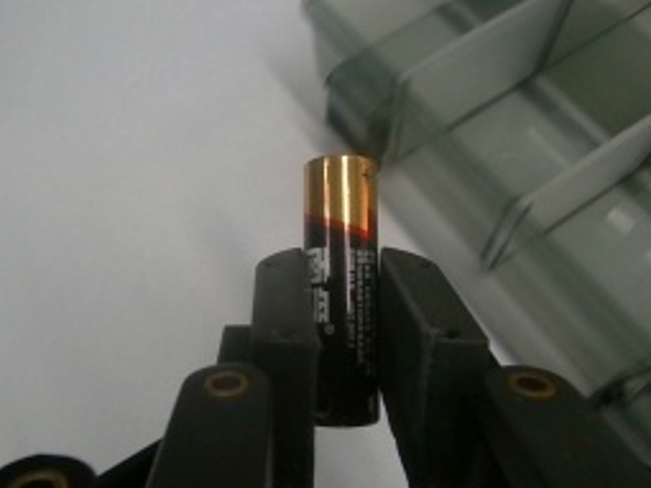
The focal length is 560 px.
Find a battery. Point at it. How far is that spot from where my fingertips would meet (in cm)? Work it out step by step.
Where the fingertips would meet: at (334, 305), depth ≈ 11.2 cm
Battery: at (340, 177), depth ≈ 9.2 cm
Ahead = object depth - fingertip depth = 9.2 - 11.2 = -2.0 cm
Right of the fingertips ≈ 0.0 cm
Down from the fingertips ≈ -2.2 cm
Total distance = √(ahead² + right² + down²) = √((-2.0)² + 0.0² + (-2.2)²) = 3.0 cm
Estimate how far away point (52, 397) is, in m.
0.173
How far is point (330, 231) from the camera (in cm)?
9.2
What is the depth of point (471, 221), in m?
0.162
